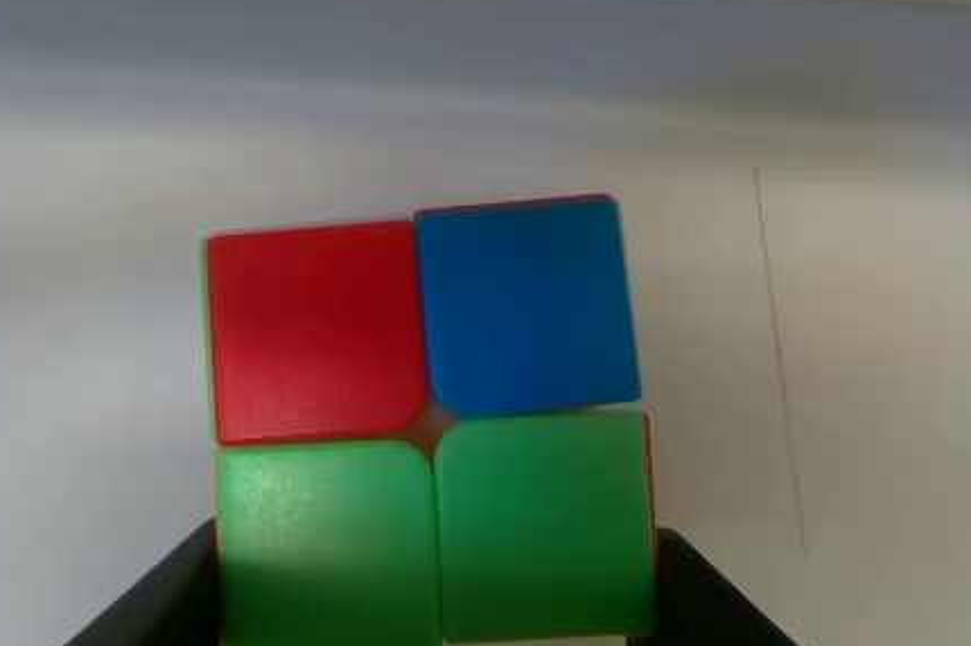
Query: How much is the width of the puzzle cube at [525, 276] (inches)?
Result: 0.9 in
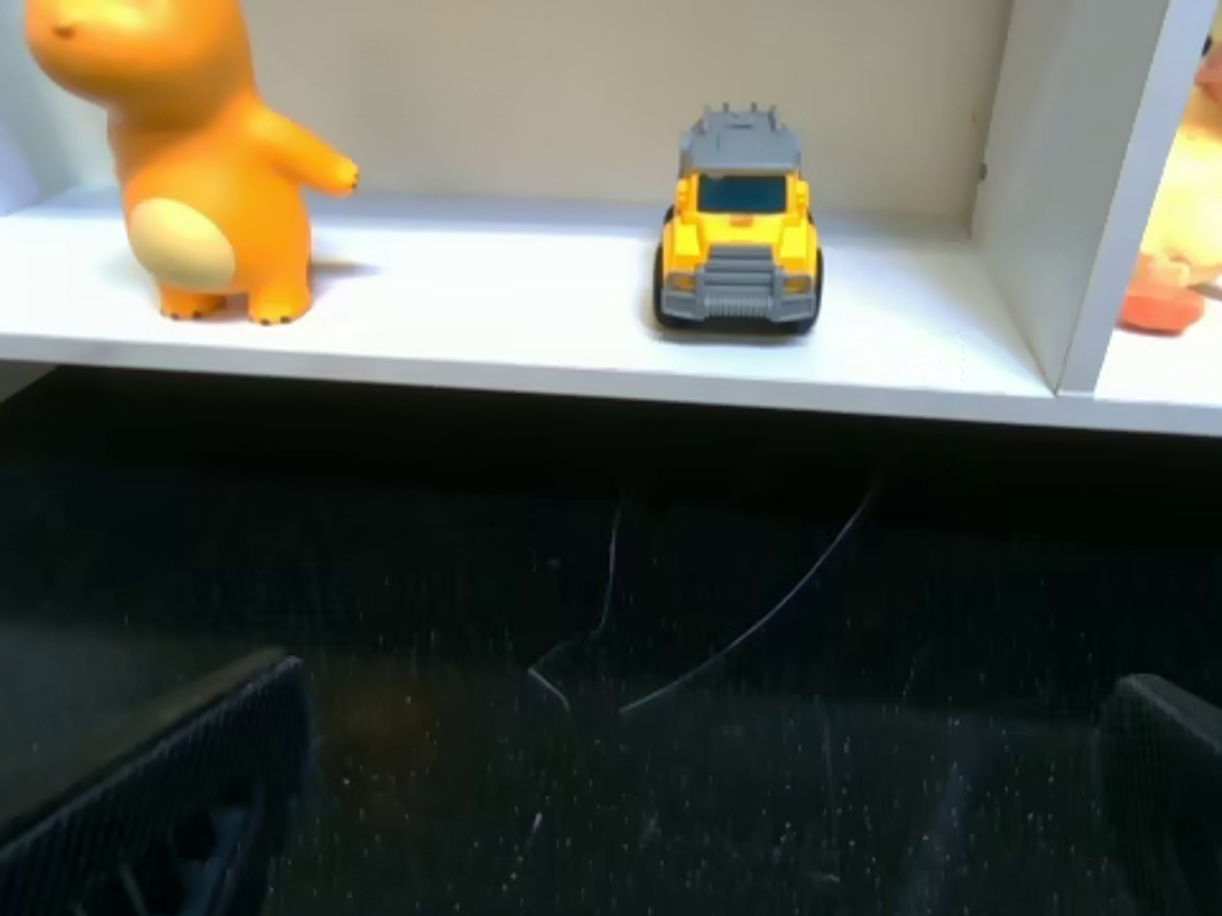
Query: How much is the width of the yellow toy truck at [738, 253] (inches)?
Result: 2.1 in
